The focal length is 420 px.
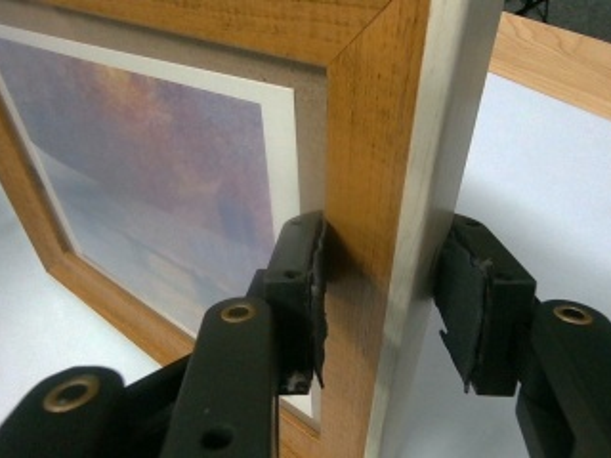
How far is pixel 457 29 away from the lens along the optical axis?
0.061m

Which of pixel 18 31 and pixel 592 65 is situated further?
pixel 592 65

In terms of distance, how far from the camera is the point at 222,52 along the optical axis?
0.096m

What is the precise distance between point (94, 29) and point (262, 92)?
73mm

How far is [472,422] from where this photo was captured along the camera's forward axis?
0.179 m

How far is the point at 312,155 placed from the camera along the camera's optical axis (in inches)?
3.65

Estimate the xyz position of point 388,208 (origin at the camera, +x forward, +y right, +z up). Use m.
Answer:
(0.080, 0.016, 0.004)

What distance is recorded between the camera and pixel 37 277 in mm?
301

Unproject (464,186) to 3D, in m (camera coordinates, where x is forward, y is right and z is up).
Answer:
(0.248, 0.098, 0.026)

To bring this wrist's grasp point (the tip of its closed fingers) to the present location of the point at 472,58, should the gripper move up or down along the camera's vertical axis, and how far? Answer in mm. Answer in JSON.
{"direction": "up", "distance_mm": 35}

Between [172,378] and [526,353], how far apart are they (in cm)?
6.0

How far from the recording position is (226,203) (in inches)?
5.16

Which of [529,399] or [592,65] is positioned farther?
[592,65]

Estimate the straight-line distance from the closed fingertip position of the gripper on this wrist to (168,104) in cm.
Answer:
7.3

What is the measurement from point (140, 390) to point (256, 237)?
0.227ft

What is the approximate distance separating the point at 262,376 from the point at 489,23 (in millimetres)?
67

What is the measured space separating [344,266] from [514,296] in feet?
0.120

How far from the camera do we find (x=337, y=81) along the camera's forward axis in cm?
7.7

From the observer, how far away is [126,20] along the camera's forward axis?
0.363 feet

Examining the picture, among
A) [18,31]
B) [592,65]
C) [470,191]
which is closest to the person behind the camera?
[18,31]

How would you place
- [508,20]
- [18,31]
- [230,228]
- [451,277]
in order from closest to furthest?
[451,277] → [230,228] → [18,31] → [508,20]

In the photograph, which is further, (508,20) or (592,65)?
(508,20)

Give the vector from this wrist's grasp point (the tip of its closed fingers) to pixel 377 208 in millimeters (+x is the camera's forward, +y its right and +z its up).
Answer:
(-29, -4, 10)

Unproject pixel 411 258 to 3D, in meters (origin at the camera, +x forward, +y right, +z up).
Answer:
(0.082, 0.021, -0.006)

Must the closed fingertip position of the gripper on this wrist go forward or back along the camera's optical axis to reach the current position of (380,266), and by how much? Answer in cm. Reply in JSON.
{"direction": "back", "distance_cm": 2.5}

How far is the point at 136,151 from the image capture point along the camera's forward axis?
0.164 m
